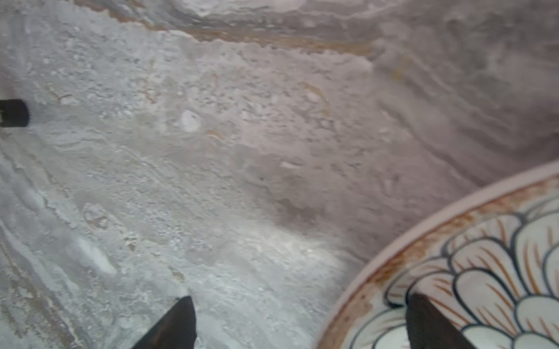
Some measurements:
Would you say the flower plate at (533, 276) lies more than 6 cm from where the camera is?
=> Yes.
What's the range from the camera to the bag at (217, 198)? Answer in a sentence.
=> I can't spot any bag.
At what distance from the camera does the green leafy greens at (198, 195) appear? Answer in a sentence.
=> I don't see the green leafy greens anywhere in the frame.
